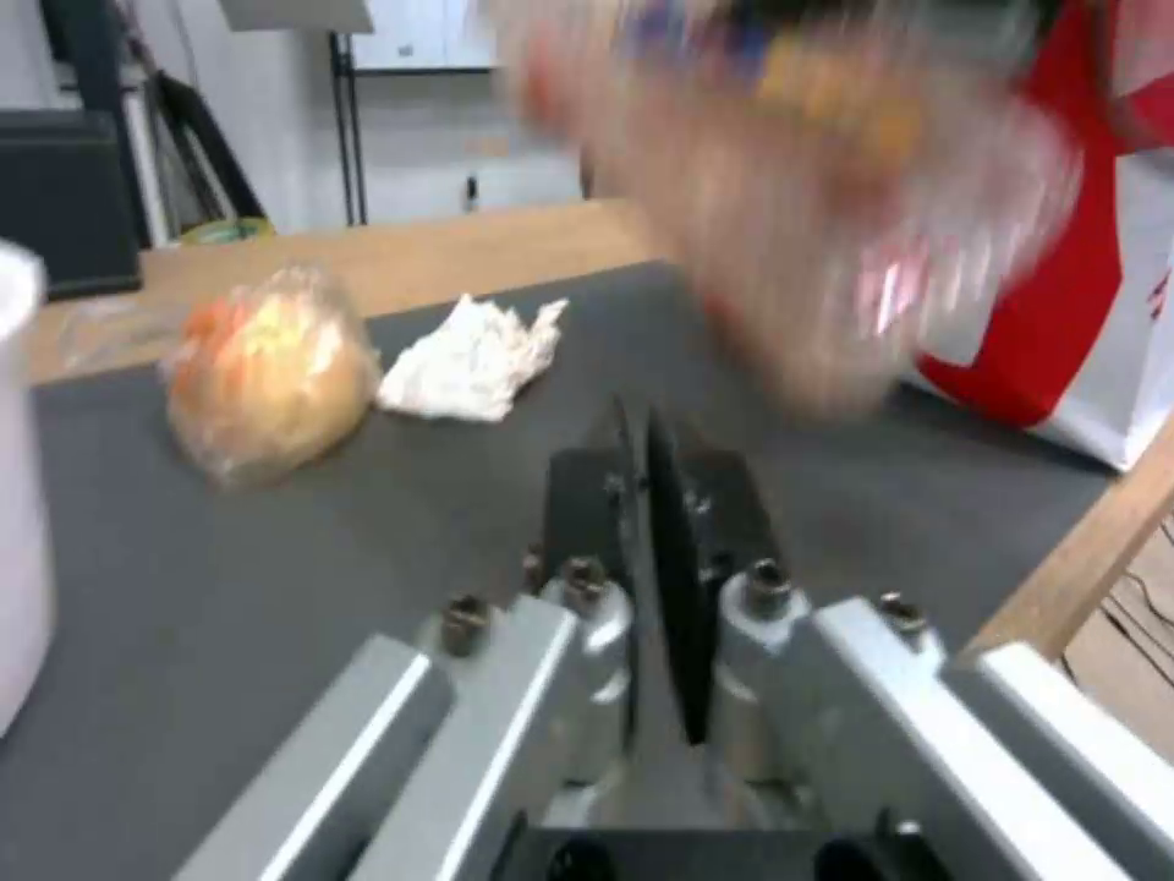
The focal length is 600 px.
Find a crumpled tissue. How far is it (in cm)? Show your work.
Location: (471, 355)
Edges: (400, 353), (550, 362)
Size in pixels = sqrt((550 - 400)^2 + (362 - 353)^2) = 150 px
Actual size ≈ 9.4 cm
Distance from the camera = focal length * actual size / size in pixels = 600 * 9.4 / 150 = 37.6 cm
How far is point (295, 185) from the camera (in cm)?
256.9
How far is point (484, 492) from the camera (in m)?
0.28
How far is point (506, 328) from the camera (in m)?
0.38
